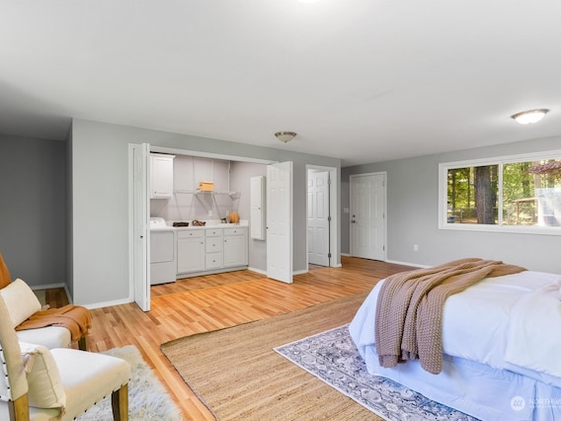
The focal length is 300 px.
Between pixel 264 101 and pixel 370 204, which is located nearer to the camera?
pixel 264 101

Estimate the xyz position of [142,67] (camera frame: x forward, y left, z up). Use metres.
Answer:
(2.32, 1.08, 1.12)

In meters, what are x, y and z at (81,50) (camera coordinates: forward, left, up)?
(2.05, 1.39, 1.12)

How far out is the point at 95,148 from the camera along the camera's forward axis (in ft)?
11.9

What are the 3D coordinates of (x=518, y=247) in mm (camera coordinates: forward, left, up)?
(5218, -3962, -619)

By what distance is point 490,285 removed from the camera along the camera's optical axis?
7.81 feet

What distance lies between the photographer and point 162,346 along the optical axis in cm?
269

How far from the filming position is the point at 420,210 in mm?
6446

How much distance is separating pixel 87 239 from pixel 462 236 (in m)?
6.23

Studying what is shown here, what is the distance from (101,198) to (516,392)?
4.22 metres

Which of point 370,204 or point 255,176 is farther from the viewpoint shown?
point 370,204

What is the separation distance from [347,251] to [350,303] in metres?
3.95

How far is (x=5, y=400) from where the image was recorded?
3.76ft

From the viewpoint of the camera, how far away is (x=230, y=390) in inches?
82.1

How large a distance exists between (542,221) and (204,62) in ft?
18.5

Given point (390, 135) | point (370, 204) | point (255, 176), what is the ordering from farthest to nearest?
point (370, 204) → point (255, 176) → point (390, 135)

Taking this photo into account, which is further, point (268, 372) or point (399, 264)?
point (399, 264)

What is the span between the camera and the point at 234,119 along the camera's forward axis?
3699mm

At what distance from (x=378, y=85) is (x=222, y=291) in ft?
11.4

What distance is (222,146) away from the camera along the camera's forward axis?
480cm

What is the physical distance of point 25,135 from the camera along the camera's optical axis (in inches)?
174

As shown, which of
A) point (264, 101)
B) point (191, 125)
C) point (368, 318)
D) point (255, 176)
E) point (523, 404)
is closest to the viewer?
point (523, 404)

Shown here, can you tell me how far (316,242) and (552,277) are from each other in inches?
174
